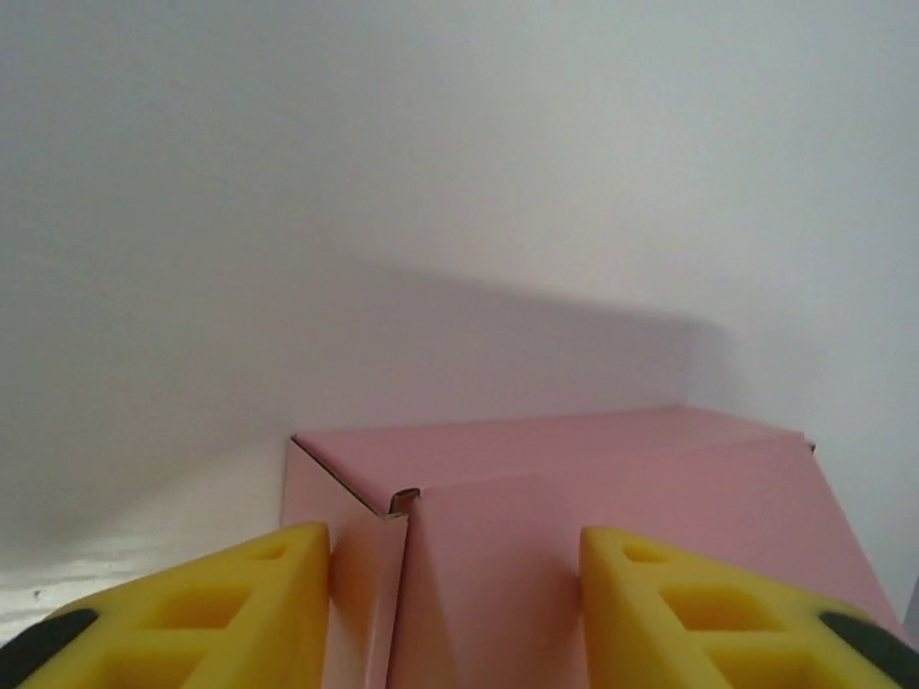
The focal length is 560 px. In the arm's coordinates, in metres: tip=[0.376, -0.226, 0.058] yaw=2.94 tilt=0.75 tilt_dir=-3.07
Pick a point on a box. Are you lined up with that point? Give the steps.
Box: at (477, 606)
Spot straight below the gripper: (466, 553)
Error right in the picture: about -0.006 m
Error up in the picture: about 0.000 m
Picture right, in the arm's axes = (cos(yaw), sin(yaw)) = (cos(2.94), sin(2.94)) = (-0.980, 0.200)
Picture up, in the arm's axes = (-sin(yaw), cos(yaw)) = (-0.200, -0.980)
Move = error right * picture right + error up * picture up = -0.006 * (-0.980, 0.200) + 0.000 * (-0.200, -0.980) = (0.006, -0.001) m
Goal = tip + move = (0.376, -0.226) + (0.006, -0.001) = (0.382, -0.227) m
Distance to move = sqrt(0.006^2 + (-0.001)^2) = 0.006 m
Lined up (within 0.02 m)? 0.006 < 0.02, so yes
